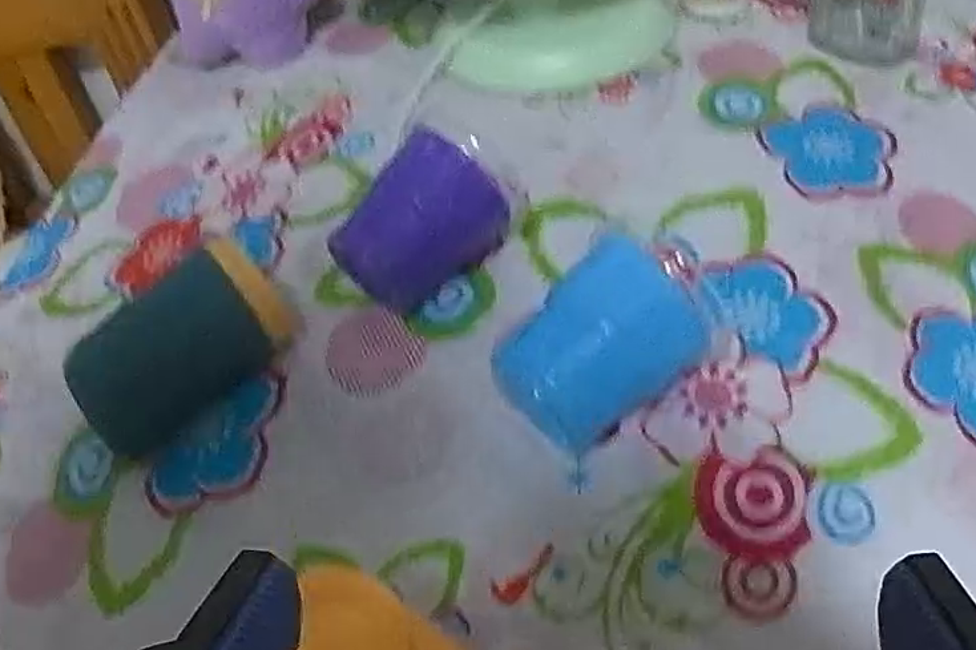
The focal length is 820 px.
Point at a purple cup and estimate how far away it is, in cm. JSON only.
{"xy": [435, 216], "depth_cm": 37.3}
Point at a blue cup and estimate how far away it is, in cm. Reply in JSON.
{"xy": [620, 328], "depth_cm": 31.4}
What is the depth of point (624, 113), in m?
0.497
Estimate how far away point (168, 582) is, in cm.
31.4
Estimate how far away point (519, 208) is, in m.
0.445
